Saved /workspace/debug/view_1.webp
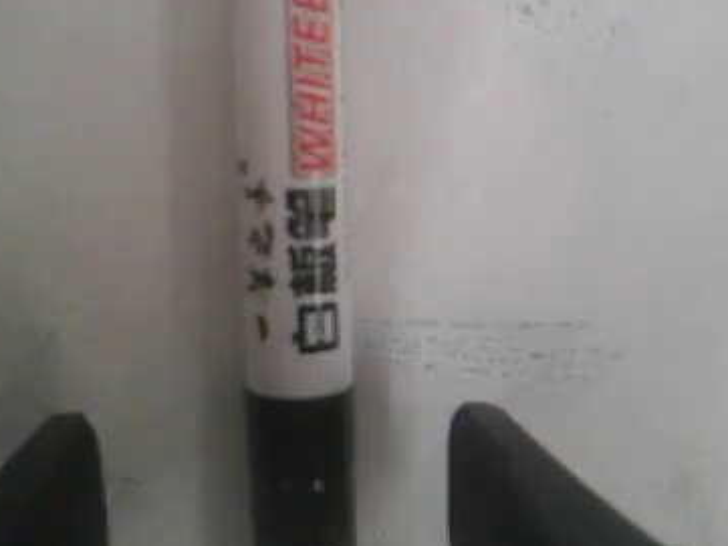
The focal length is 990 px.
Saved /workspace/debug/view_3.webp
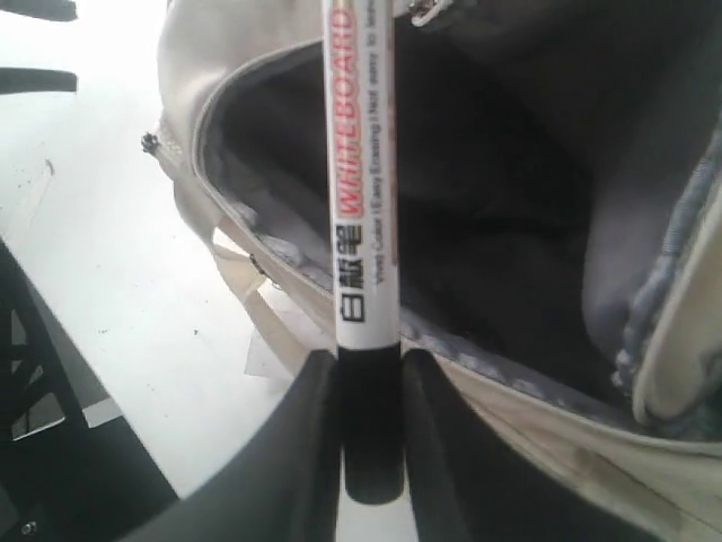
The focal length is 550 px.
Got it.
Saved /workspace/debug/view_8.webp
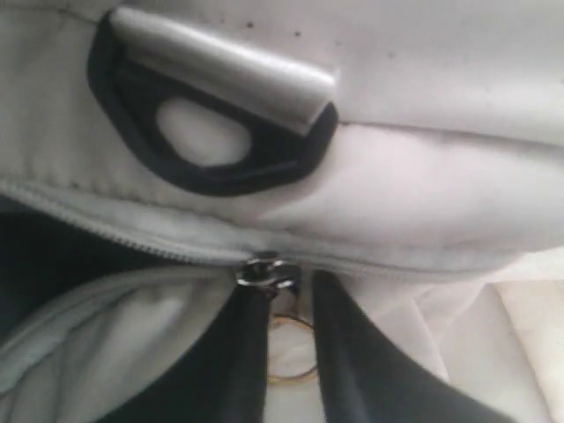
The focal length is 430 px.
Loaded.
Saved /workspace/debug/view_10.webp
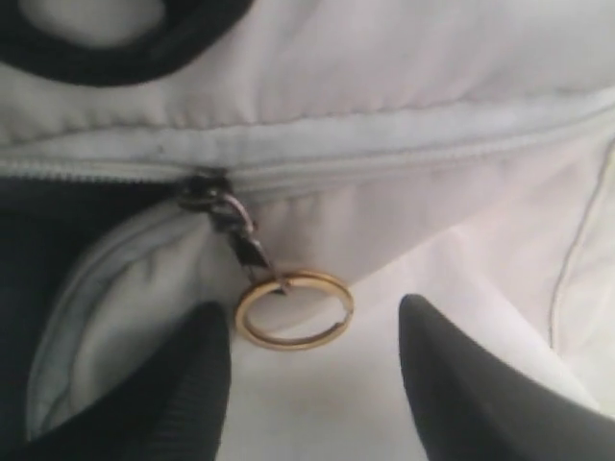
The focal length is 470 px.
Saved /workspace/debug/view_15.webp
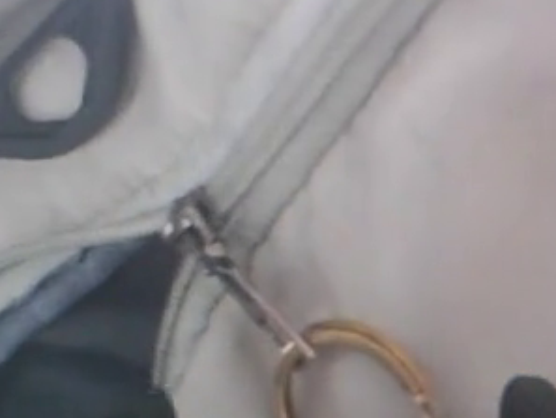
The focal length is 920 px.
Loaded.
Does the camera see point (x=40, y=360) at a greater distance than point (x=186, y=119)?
yes
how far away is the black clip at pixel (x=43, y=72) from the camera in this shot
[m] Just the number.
0.164
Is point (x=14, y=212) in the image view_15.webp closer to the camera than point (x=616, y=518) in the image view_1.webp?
no
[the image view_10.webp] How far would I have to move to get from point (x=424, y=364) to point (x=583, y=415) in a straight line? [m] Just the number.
0.035
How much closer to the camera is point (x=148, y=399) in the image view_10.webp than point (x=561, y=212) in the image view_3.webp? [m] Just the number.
0.304
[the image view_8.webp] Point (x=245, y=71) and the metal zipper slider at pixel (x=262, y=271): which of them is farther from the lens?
metal zipper slider at pixel (x=262, y=271)
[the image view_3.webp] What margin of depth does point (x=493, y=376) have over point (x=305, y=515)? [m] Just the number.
0.153
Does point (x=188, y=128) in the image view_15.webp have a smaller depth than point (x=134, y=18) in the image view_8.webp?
no
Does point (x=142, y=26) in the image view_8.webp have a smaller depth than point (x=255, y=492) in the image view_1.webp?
yes
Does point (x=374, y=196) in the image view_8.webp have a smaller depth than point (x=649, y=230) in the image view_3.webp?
yes
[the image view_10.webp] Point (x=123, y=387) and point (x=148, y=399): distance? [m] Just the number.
0.007
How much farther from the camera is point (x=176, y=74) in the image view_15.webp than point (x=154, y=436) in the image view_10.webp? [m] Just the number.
0.079
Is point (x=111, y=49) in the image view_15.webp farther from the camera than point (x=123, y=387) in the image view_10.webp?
yes
